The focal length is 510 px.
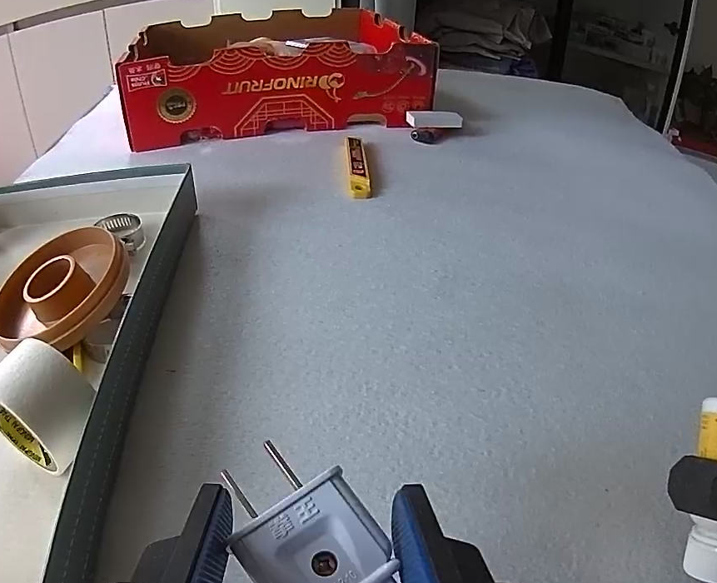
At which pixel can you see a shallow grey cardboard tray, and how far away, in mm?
[124,386], 192 mm

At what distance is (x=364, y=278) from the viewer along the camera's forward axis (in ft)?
0.939

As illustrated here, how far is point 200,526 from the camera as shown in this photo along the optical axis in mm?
90

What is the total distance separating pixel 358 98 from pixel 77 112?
107.0 cm

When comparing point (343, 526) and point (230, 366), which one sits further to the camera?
point (230, 366)

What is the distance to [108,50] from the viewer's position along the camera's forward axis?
107.6 cm

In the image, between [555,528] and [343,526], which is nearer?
[343,526]

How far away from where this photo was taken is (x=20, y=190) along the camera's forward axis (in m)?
0.307

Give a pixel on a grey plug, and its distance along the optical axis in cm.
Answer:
(320, 565), 9.7 cm

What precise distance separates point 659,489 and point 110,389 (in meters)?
0.236

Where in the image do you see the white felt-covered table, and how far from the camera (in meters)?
(490, 320), 0.265 meters

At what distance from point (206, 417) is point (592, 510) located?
16.6 cm

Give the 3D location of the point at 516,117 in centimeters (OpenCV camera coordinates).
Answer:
(18.3, -20.4, 54.7)

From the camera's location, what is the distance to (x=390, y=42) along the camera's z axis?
1.758 feet

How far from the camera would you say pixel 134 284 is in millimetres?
264

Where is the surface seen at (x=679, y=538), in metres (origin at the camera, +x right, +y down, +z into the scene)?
(0.140, 0.096, 0.167)

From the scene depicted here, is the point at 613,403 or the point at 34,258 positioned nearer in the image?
the point at 613,403

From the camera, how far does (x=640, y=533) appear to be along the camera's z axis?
0.169 meters

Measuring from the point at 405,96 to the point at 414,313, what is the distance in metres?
0.283

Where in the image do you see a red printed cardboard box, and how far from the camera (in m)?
[278,91], 0.431 m

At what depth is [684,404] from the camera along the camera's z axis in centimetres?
22.7
